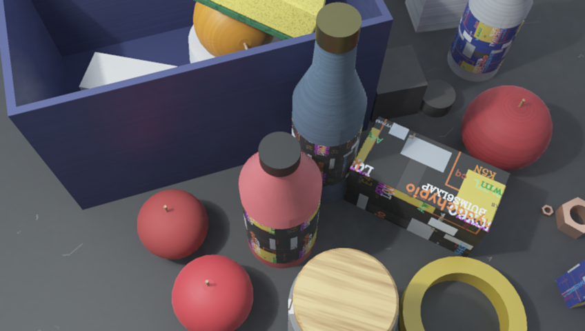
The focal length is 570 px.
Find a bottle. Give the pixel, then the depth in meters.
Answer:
(331, 99), 0.425 meters

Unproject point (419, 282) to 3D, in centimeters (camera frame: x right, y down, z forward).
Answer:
(11.3, 10.3, 50.7)

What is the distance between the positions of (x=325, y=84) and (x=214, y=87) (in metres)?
0.098

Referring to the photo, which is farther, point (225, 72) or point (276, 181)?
point (225, 72)

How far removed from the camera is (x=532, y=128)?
1.723 ft

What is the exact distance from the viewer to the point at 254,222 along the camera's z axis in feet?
1.488

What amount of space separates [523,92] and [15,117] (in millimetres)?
440

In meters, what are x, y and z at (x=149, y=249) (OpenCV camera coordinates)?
(-0.127, 0.074, 0.508)

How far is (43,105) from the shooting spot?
417mm

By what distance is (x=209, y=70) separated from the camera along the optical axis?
1.444 feet

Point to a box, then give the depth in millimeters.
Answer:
(425, 187), 500 millimeters

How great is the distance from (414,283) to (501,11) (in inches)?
10.64

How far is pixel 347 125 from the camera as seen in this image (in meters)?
0.445

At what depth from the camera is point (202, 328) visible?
0.465m

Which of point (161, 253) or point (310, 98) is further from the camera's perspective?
point (161, 253)

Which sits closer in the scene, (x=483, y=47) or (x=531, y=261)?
(x=531, y=261)

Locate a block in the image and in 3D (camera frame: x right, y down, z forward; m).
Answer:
[399,85], at (0.106, -0.080, 0.571)

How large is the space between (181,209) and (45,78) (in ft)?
0.594

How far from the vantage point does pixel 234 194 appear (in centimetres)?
57.2

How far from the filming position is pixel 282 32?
1.624 feet
